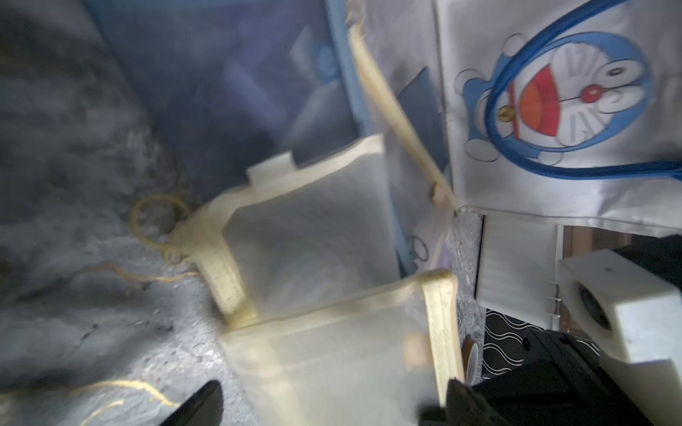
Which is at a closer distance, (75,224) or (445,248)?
(75,224)

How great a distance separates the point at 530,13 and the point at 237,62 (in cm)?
28.5

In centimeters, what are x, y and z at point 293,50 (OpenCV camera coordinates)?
(-2.2, -7.3, 12.2)

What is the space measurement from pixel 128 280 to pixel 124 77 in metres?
0.075

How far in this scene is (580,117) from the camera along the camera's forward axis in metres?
0.238

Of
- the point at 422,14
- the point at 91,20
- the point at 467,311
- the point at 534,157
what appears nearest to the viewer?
the point at 91,20

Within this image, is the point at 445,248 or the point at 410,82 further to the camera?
the point at 445,248

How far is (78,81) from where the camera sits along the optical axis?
3.13 inches

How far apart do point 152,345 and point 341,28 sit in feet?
0.597

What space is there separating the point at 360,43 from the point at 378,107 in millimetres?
45

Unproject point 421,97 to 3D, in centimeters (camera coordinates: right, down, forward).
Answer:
(9.0, -10.3, 25.0)

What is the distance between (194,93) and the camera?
0.100 m

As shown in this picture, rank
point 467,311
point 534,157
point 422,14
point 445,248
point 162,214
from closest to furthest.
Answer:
point 162,214 → point 422,14 → point 534,157 → point 445,248 → point 467,311

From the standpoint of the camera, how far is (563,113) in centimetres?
24.3

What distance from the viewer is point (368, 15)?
0.169 metres

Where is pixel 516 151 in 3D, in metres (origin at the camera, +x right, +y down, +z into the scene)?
(0.213, -0.056, 0.281)

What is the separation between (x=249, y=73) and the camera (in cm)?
11.0

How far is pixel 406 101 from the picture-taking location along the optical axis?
0.228m

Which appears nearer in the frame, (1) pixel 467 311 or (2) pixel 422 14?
(2) pixel 422 14

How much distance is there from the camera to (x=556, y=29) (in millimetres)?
220

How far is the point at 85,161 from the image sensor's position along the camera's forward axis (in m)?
0.084

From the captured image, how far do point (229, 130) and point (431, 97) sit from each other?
234 mm

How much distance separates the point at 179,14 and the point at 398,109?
167 millimetres
